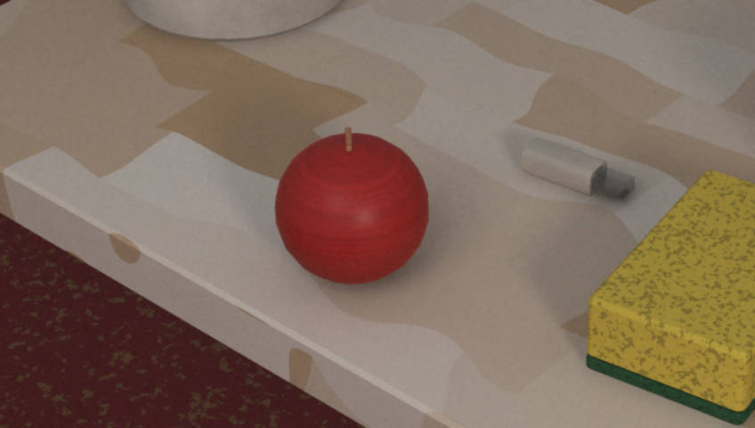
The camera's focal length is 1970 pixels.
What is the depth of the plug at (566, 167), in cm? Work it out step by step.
True size ≈ 5.3 cm
Edge pixels: (523, 152), (632, 190)
Size in the image = sqrt((632 - 523)^2 + (190 - 152)^2) = 115 px
Distance = focal length * true size / size in the image = 1970 * 5.3 / 115 = 90.8 cm
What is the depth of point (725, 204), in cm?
80.8
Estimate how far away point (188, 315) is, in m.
0.85
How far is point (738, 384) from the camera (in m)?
0.74
